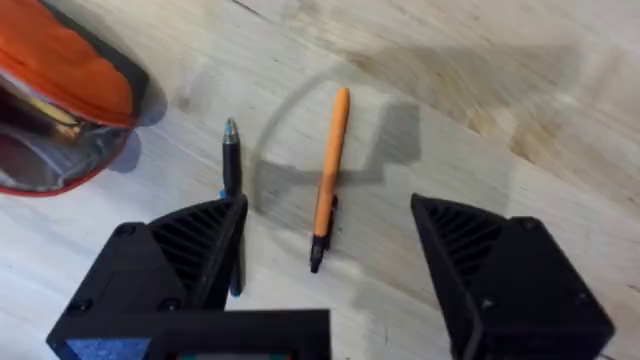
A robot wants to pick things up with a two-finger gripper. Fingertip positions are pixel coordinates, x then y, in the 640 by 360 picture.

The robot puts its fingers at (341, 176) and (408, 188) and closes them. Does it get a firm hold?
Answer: No

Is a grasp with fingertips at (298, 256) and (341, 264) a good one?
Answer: No

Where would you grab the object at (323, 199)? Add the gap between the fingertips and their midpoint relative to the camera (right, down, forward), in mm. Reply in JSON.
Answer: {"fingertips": [[306, 181], [352, 187]], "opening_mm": 36, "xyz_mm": [4, 7, 280]}

